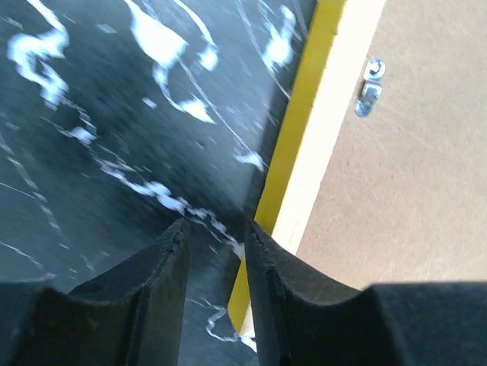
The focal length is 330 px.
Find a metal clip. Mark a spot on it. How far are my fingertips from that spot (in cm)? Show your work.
Where the fingertips would meet: at (215, 225), depth ≈ 14.9 cm
Metal clip: at (375, 68), depth ≈ 14.6 cm
Forward = object depth − fingertip depth = 14.6 − 14.9 = -0.3 cm
Right of the fingertips ≈ 7.1 cm
Down from the fingertips ≈ -7.0 cm
Total distance = √(forward² + right² + down²) = √((-0.3)² + 7.1² + (-7.0)²) = 10.0 cm
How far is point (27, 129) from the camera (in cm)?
12.1
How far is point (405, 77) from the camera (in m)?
0.151
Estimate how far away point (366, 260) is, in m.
0.187
